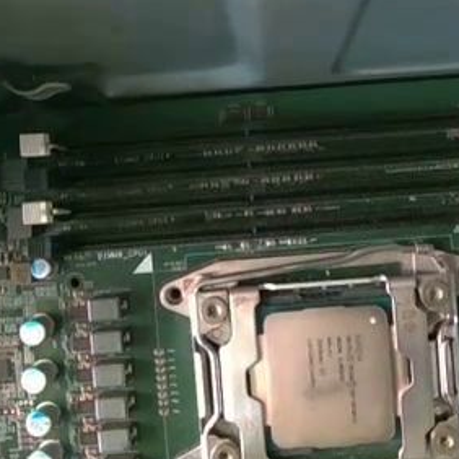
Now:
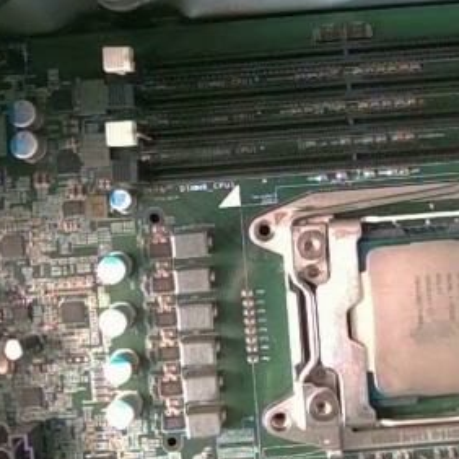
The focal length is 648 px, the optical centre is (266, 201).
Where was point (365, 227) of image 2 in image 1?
[264, 293]
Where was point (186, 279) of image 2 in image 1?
[100, 340]
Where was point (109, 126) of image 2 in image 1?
[26, 206]
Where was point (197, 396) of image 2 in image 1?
[111, 446]
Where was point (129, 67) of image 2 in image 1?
[44, 152]
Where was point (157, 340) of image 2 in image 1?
[77, 395]
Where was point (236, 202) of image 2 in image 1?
[149, 269]
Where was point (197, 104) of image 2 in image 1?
[113, 180]
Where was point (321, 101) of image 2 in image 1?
[227, 177]
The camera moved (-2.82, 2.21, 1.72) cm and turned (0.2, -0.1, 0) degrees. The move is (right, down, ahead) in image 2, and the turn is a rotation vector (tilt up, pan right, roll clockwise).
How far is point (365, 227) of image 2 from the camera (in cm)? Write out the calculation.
Match in image 1: (264, 293)
Lens distortion: small
Without the rotation = (264, 293) rotated by (-0.2, 0.1, 0) degrees = (265, 295)
Disparity in x = 265 - 365 = -100 px
Pixels from centre = 265 - 266 = -1 px
Depth = (focal length × move right - pixels from centre × move ahead) / disparity = (648 × (-2.82) - (-1) × 1.72) / (-100) = (-1827.36 - (-1.72)) / (-100) = -1825.64 / (-100) = 18.3 cm
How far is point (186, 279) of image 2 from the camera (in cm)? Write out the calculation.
Match in image 1: (100, 340)
Lens distortion: small
Without the rotation = (100, 340) rotated by (-0.2, 0.1, 0) degrees = (101, 342)
Disparity in x = 101 - 186 = -85 px
Pixels from centre = 101 - 266 = -165 px
Depth = (focal length × move right - pixels from centre × move ahead) / disparity = (648 × (-2.82) - (-165) × 1.72) / (-85) = (-1827.36 - (-283.8)) / (-85) = -1543.56 / (-85) = 18.2 cm
